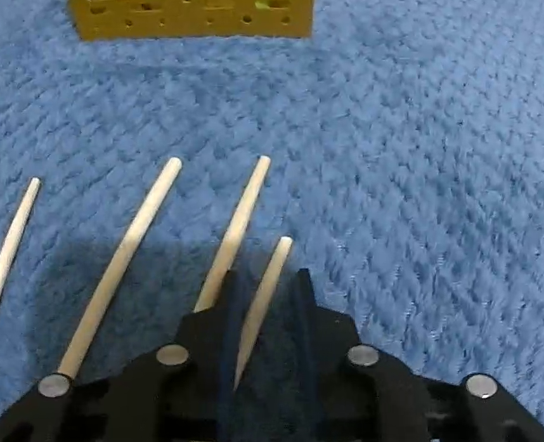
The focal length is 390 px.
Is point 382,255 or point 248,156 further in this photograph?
point 248,156

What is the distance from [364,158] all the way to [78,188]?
12.1 centimetres

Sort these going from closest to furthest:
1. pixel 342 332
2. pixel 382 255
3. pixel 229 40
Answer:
pixel 342 332 < pixel 382 255 < pixel 229 40

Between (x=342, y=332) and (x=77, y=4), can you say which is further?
(x=77, y=4)

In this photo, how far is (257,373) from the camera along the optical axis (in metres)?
0.113

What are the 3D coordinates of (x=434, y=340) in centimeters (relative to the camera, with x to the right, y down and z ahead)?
(5.4, 4.1, 11.8)

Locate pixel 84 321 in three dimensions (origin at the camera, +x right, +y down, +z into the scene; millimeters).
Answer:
(-61, 34, 115)

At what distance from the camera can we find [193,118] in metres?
0.172

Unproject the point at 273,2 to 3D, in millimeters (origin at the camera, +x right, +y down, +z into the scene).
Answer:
(1, -121, 194)

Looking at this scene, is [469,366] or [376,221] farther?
[376,221]

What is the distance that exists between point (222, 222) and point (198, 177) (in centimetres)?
2.4

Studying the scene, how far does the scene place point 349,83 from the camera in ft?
0.612

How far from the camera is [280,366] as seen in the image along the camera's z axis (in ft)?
0.375

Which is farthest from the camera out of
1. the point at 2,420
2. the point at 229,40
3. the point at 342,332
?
the point at 229,40

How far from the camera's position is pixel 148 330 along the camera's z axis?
0.120 metres

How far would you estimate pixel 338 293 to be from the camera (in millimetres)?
128

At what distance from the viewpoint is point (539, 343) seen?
11.4cm

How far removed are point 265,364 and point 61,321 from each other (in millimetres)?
71

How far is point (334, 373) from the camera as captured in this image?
0.261 ft

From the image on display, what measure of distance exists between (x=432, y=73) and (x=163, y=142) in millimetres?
150

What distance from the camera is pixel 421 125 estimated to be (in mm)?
172

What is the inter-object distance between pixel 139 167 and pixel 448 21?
23.2 centimetres

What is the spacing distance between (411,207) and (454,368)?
6.4 cm
